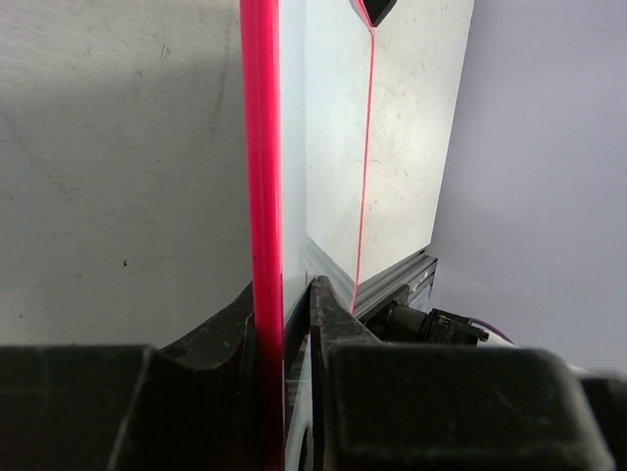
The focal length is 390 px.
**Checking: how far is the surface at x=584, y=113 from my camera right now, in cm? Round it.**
66 cm

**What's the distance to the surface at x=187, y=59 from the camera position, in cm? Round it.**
20 cm

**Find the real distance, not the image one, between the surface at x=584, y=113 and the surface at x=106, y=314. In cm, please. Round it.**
79 cm

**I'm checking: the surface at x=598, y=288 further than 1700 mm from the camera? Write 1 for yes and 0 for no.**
0

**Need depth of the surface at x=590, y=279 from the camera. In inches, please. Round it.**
27 in

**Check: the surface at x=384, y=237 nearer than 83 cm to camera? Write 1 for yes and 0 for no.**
1

